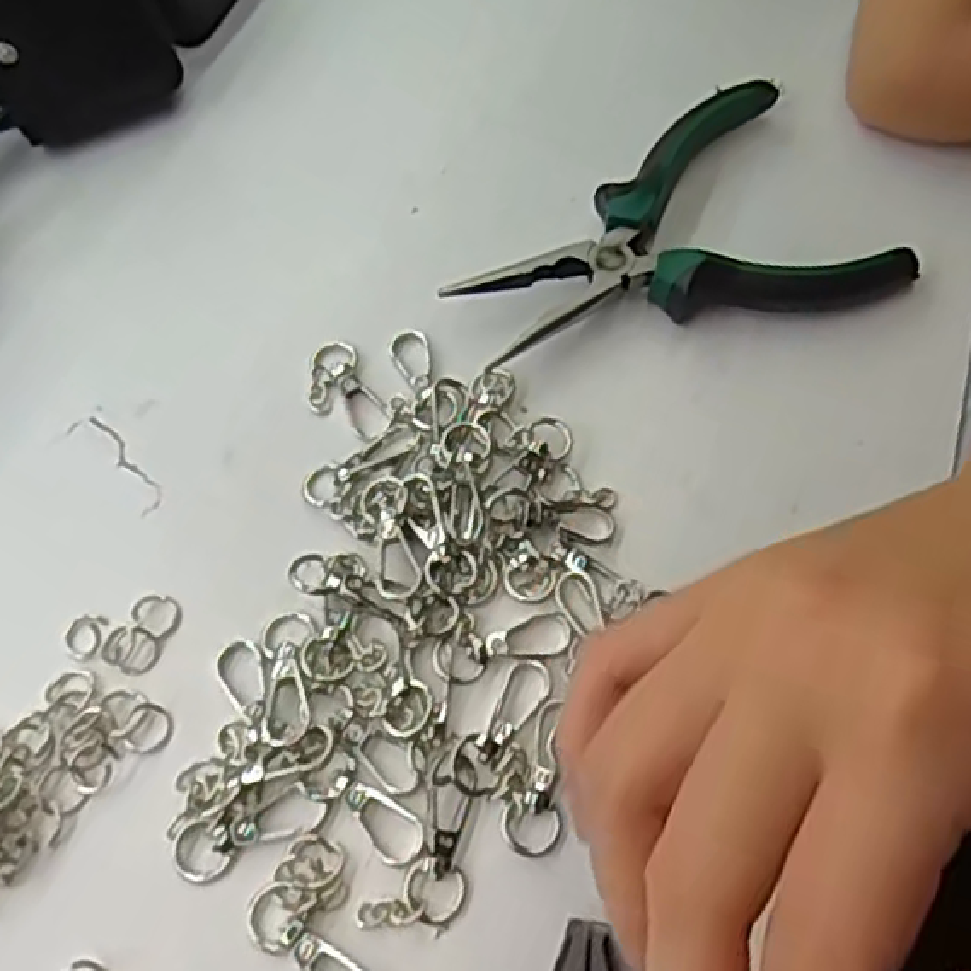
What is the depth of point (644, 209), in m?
0.326
